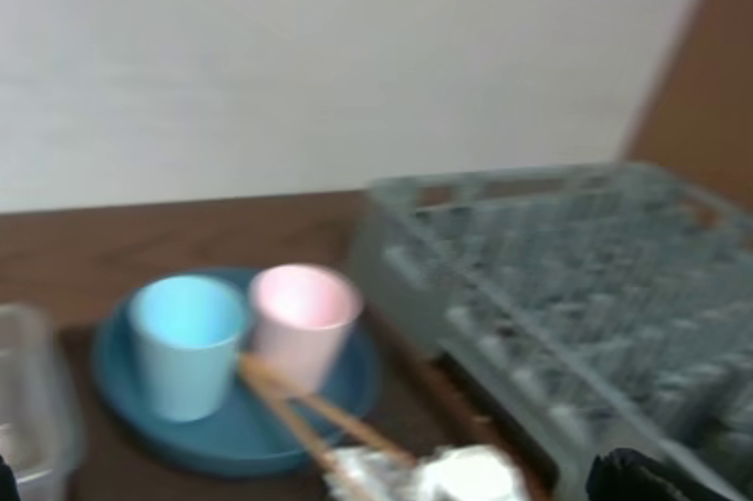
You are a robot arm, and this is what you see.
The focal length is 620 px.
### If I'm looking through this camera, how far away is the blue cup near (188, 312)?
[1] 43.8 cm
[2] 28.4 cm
1

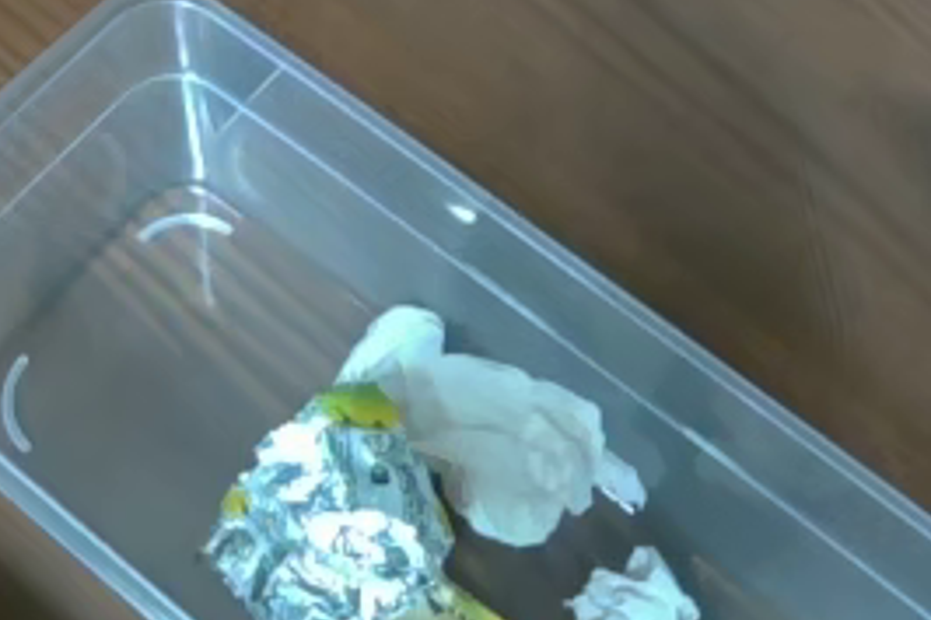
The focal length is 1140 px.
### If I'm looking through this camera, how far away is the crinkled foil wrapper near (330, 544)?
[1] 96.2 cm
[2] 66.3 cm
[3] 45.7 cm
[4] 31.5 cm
4

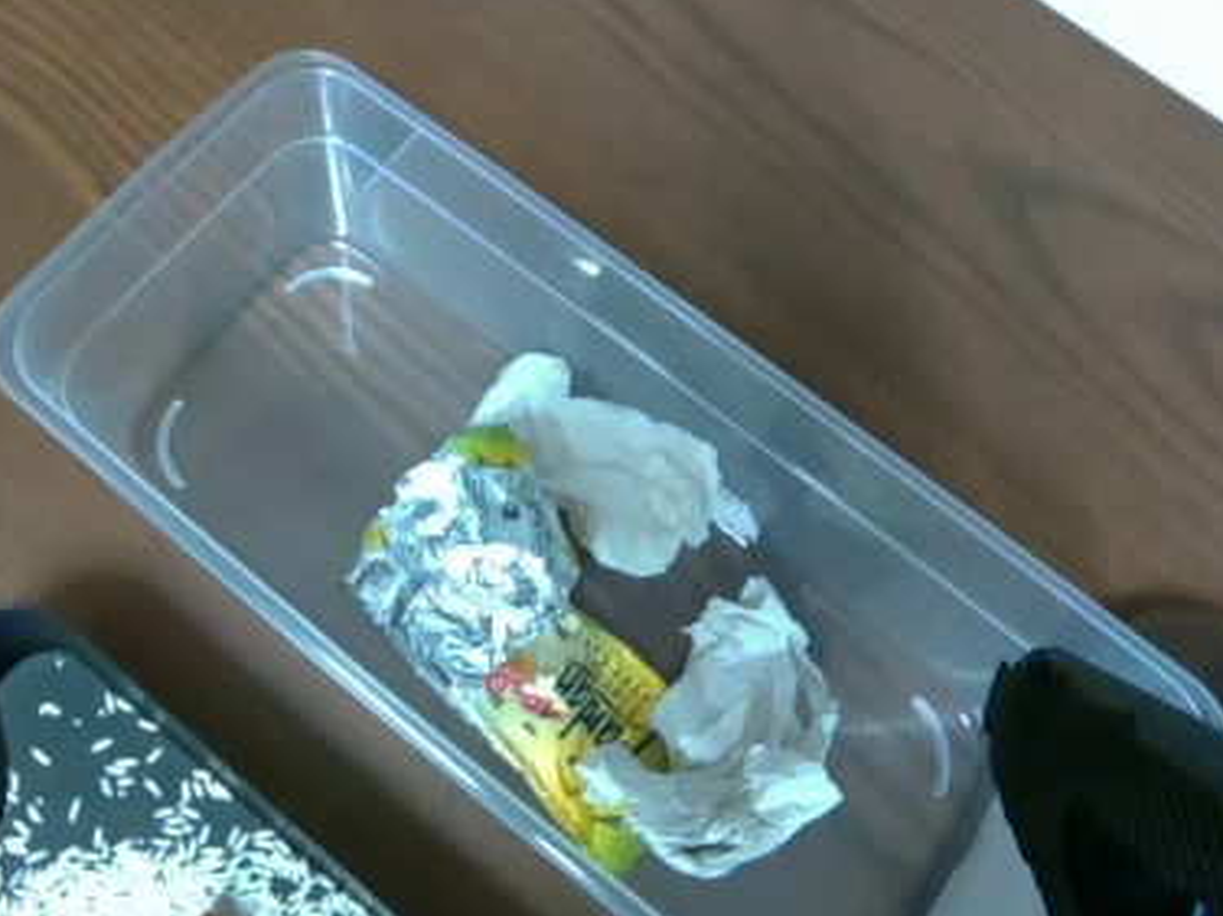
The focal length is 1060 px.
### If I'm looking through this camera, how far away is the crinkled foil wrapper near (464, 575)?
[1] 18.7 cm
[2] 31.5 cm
2

